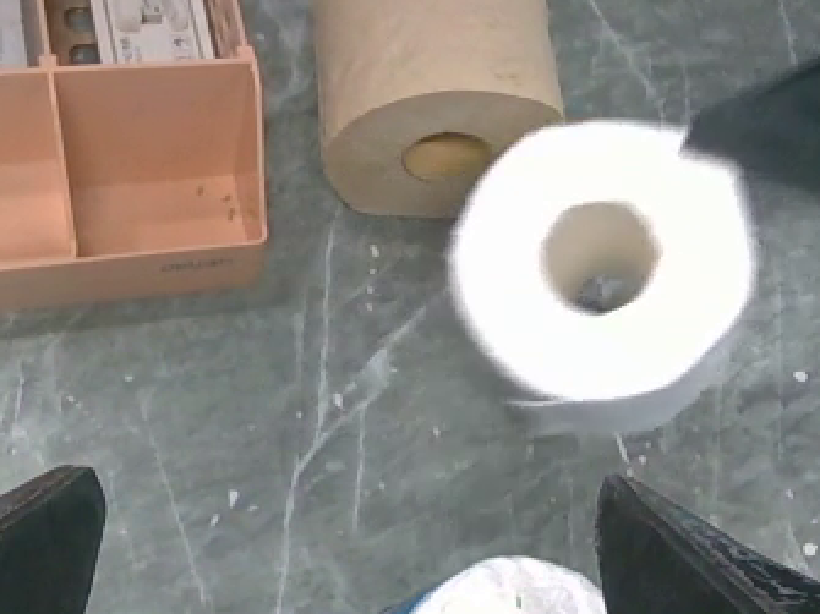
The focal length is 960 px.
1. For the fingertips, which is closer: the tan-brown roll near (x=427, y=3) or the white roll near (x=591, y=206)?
white roll
